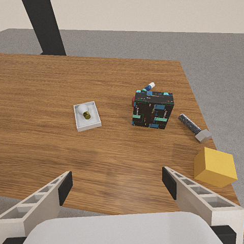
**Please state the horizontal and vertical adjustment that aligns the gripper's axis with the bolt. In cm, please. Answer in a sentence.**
Lining the jaws up with the bolt requires a translation of 19.9 cm to the right and 2.1 cm up.

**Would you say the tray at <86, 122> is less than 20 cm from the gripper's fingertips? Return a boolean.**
false

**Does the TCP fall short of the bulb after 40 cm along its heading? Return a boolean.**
false

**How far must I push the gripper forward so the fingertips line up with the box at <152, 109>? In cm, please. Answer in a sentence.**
The fingertips would draw level with the box at <152, 109> after a forward move of 16.4 cm.

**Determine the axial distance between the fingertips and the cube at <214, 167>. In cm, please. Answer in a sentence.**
The forward distance from the fingertips along the gripper's axis to the cube at <214, 167> is 7.1 cm.

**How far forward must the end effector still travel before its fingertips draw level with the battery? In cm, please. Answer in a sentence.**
Projected onto the approach axis, the distance from the fingertips to the battery comes to 32.7 cm.

